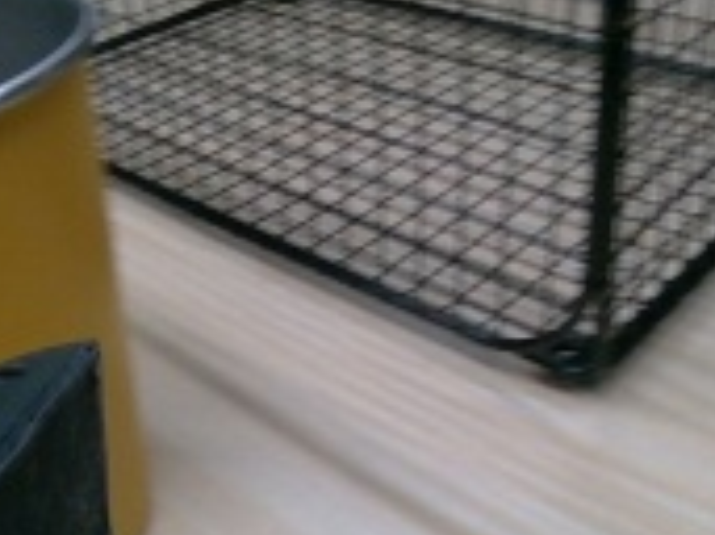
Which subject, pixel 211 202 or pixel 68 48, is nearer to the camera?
pixel 68 48

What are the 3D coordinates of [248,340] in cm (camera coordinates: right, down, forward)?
(-3.2, 2.1, 26.3)

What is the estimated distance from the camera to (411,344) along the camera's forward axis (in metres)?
0.26

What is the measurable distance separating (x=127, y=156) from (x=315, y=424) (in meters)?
0.18

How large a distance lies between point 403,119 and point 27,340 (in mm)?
250

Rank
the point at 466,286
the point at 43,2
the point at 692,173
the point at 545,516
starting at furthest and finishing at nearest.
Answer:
the point at 692,173 > the point at 466,286 > the point at 545,516 > the point at 43,2

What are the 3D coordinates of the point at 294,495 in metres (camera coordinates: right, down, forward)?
(-0.015, 0.054, 0.211)

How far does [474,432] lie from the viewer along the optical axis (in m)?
0.23

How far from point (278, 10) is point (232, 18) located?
2.7 cm

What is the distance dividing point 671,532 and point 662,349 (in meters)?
0.07

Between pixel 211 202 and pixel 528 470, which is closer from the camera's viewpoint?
pixel 528 470

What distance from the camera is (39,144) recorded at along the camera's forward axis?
0.14 metres

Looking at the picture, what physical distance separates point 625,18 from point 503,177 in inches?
6.00

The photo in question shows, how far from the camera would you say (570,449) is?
0.721 ft

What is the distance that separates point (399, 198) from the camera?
32.1cm

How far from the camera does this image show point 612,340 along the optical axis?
23.5 cm

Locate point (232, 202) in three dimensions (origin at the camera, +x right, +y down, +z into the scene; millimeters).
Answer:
(-45, -23, 327)

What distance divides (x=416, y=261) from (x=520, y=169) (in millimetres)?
69

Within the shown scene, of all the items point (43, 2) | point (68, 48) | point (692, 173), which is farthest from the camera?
point (692, 173)

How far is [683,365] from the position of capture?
243 millimetres

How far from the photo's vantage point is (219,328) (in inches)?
10.57

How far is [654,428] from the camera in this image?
22.4 centimetres

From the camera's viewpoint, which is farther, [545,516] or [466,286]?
[466,286]
